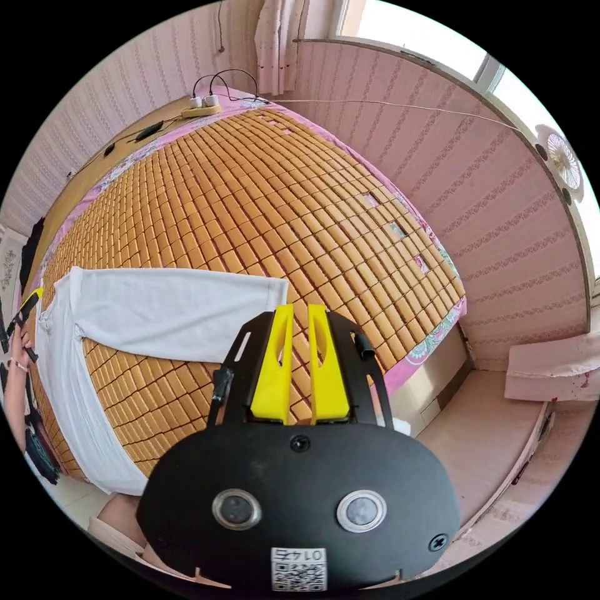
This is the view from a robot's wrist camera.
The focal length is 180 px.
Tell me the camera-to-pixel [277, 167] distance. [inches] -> Approximately 12.0 in
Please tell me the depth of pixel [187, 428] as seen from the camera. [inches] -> Approximately 7.8 in
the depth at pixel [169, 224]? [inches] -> Approximately 10.3 in
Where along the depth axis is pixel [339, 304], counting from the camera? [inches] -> Approximately 10.0 in
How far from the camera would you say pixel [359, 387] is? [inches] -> Approximately 2.6 in
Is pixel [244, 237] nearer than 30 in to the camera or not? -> Yes
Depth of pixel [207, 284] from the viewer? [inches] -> Approximately 9.5 in
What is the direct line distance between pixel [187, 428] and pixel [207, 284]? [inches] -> Approximately 8.9 in
